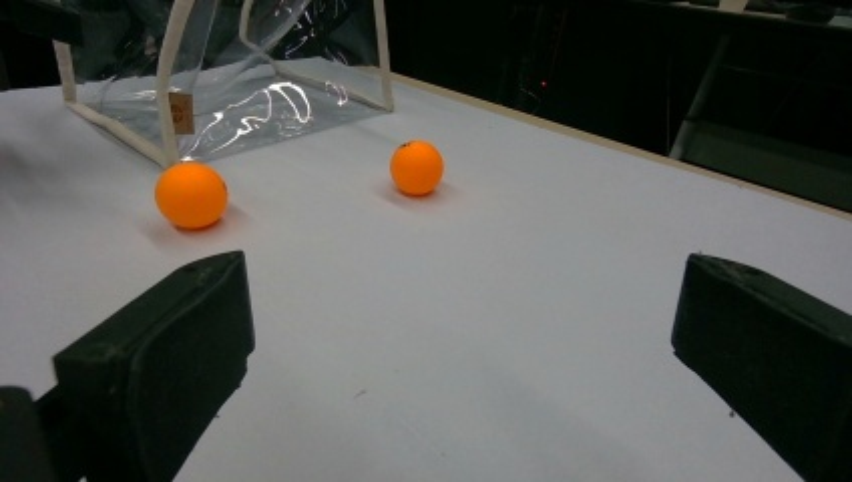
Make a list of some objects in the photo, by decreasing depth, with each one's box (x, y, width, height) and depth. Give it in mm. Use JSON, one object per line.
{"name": "orange ball", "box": [390, 141, 54, 56], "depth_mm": 311}
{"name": "orange ball", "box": [155, 161, 72, 68], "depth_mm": 253}

